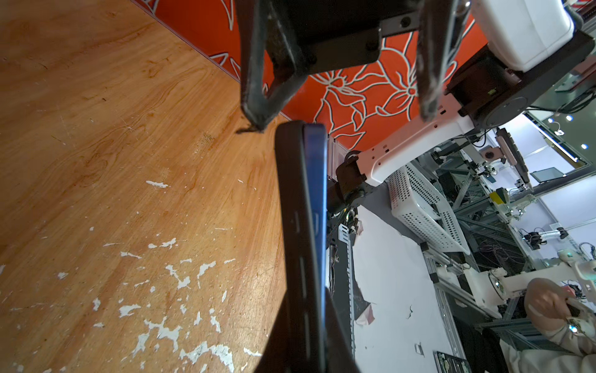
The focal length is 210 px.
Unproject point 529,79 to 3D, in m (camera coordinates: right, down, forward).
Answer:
(0.292, -0.120, 0.269)

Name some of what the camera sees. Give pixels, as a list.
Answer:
- dark phone case (289,210)

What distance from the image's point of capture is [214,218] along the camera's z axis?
1.156 feet

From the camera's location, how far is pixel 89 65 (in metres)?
0.352

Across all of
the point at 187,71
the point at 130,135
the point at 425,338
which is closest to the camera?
the point at 130,135

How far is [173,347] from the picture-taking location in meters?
0.246

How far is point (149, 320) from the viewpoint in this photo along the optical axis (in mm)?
245

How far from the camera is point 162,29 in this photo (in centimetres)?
50.4

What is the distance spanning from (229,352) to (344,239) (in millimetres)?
330

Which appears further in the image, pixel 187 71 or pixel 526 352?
pixel 526 352

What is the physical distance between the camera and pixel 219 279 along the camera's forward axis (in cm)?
31.1

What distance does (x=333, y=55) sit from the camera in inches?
5.36

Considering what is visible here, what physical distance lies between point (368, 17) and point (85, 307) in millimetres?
358

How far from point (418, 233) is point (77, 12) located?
105.2cm

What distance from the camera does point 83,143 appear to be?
29.2 centimetres

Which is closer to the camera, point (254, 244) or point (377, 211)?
point (254, 244)

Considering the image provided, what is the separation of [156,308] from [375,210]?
612 mm

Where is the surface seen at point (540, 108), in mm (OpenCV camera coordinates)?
(371, -102, 325)
